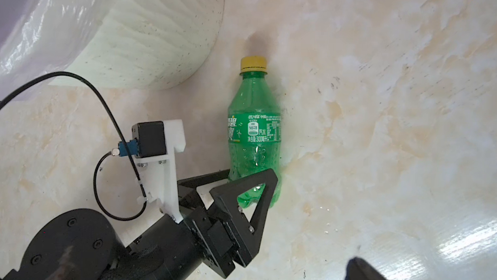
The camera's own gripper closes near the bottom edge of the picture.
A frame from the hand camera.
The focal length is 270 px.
In the gripper frame, the vertical correction needed to align with the yellow cap is 2mm up.
The fingertips would come level with the green label after a forward move of 195mm.
The lateral move that lines the hand up with the green label is 46mm right.
The TCP must translate sideways to align with the yellow cap, by 51mm right.
In this image, the depth of the yellow cap is roughly 309mm.
